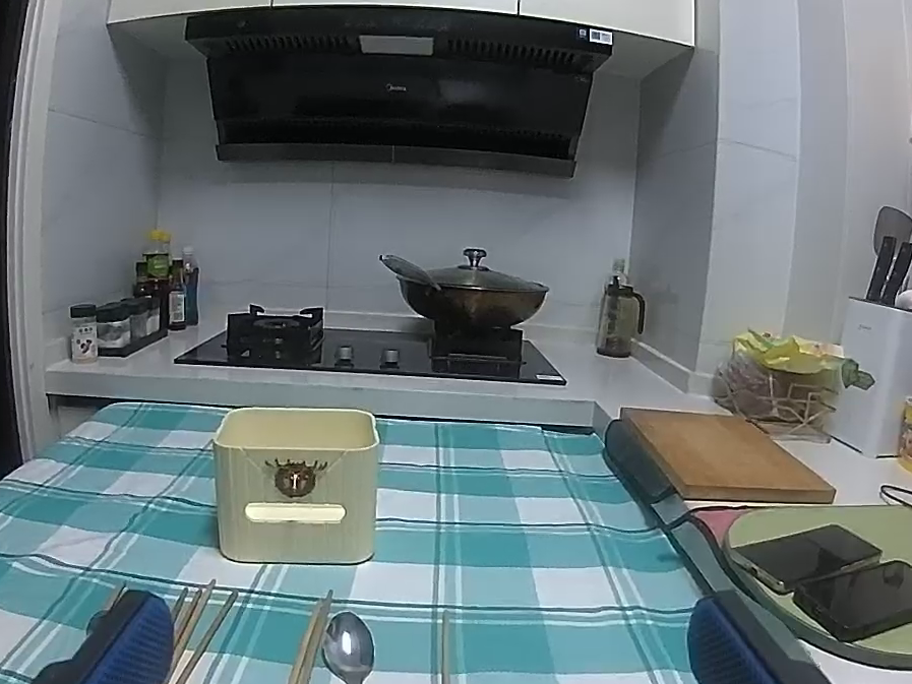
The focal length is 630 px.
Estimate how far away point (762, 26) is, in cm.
94.9
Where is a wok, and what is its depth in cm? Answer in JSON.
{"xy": [469, 295], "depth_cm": 120.4}
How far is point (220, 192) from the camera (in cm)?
152.2
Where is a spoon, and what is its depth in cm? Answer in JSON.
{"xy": [350, 653], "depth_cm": 46.0}
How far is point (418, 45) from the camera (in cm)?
117.3
